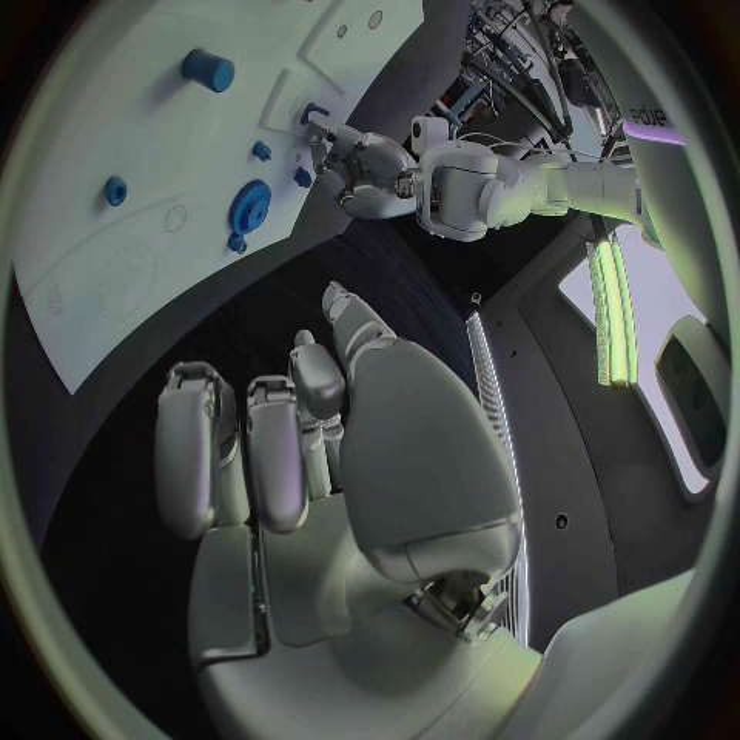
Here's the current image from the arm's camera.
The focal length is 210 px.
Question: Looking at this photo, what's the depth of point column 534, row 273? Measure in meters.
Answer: 2.046 m

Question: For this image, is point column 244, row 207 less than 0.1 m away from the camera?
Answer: Nope

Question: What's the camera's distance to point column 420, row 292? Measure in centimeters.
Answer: 208.6 cm

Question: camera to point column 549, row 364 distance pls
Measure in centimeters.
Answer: 143.2 cm

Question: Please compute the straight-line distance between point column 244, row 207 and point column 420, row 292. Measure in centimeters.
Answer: 209.9 cm

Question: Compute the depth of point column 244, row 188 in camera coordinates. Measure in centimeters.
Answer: 17.2 cm

